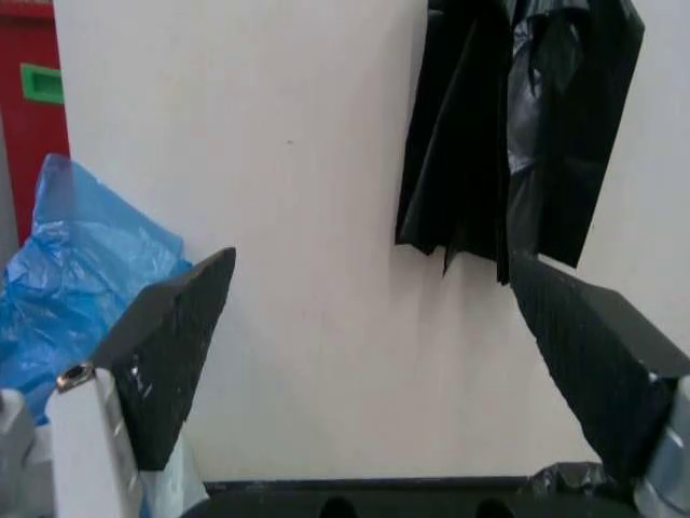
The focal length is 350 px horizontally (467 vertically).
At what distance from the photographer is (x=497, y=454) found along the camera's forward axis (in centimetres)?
67.1

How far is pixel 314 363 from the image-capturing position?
22.32 inches

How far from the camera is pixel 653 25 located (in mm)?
483

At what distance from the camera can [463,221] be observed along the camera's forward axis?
484 millimetres

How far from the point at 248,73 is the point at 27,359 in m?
0.33

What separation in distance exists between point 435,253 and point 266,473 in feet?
1.33

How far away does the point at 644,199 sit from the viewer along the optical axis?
559 millimetres

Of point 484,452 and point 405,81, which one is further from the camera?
point 484,452

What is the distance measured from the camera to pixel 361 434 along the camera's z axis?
61.5 centimetres

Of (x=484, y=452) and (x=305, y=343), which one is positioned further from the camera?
(x=484, y=452)

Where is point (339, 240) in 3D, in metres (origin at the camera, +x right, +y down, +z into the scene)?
(-0.006, -0.023, 0.518)

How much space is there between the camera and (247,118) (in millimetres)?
457

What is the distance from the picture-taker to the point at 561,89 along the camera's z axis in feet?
1.45

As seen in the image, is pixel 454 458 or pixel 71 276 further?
pixel 454 458

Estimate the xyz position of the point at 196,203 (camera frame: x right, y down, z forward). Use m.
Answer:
(-0.201, -0.059, 0.479)

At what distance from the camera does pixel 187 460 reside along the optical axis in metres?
0.52

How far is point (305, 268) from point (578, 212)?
397mm

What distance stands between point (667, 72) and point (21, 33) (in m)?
0.96

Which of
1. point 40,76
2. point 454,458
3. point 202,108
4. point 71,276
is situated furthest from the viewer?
point 454,458

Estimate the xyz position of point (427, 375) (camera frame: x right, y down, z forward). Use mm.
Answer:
(146, 147, 601)

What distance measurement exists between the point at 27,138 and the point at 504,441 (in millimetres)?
916

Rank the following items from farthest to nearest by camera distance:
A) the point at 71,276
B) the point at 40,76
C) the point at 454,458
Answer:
the point at 454,458, the point at 40,76, the point at 71,276

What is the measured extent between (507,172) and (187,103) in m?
0.41
